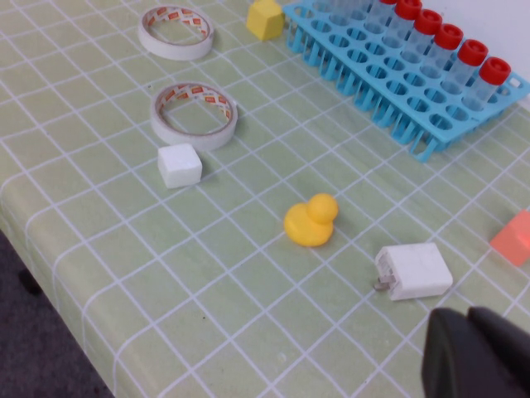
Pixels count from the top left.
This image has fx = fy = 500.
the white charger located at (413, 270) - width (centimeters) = 6.1
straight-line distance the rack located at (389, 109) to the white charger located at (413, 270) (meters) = 0.221
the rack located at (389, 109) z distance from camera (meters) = 0.588
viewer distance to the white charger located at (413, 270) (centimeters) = 44.8
